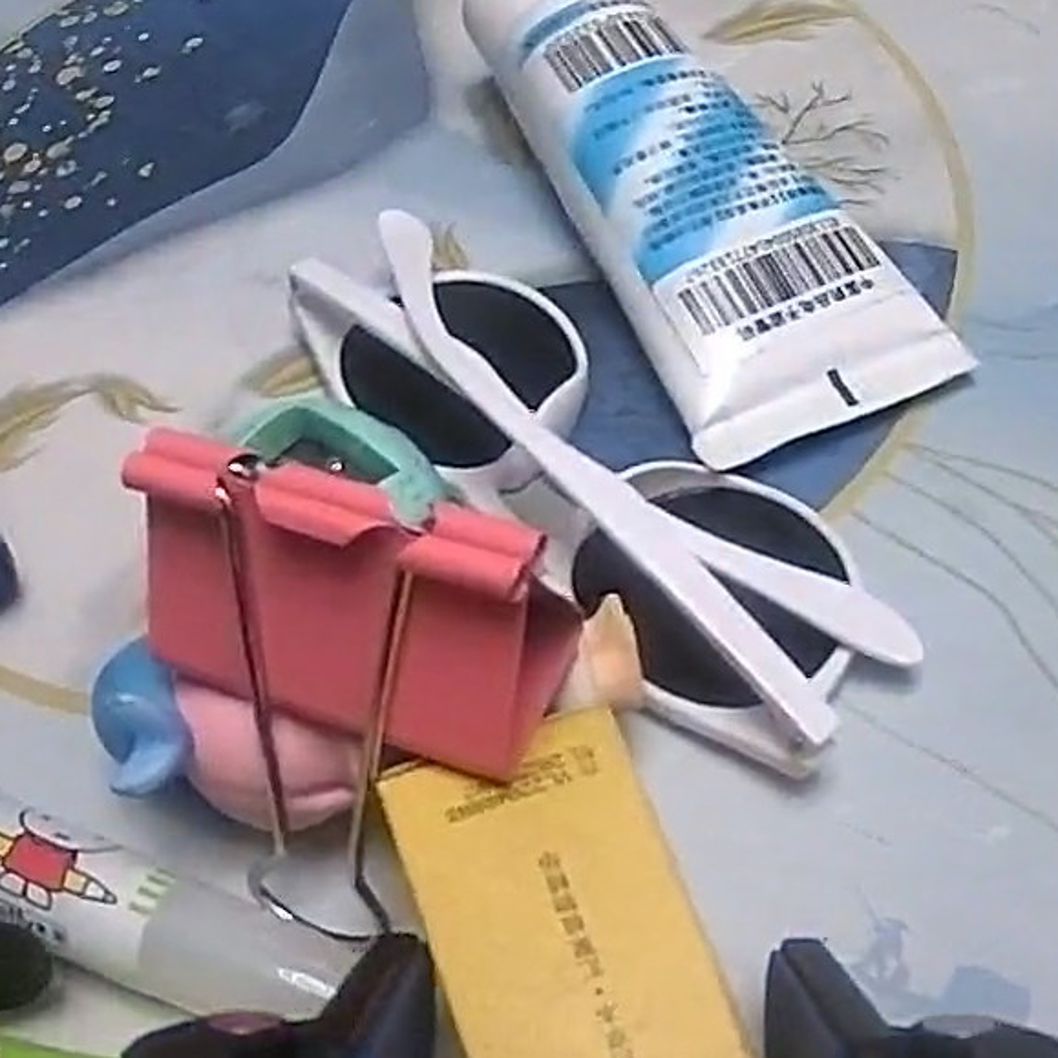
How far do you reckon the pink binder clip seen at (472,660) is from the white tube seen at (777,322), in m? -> It comes to 0.10 m.
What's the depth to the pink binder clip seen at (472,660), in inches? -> That's 6 in.
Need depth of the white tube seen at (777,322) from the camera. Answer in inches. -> Roughly 9 in from the viewpoint.
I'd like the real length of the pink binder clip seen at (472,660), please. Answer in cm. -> Around 5 cm, longest side.
